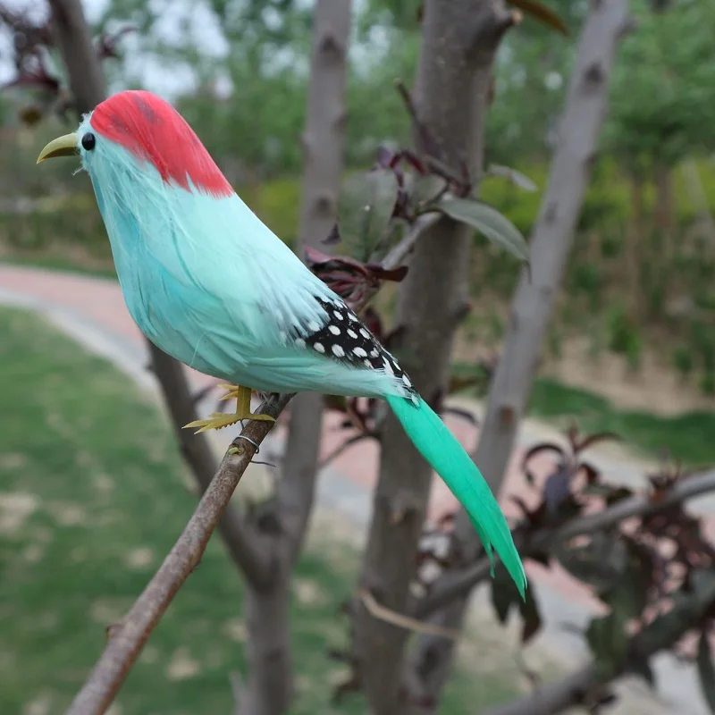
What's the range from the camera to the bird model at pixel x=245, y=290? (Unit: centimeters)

28.1 centimeters

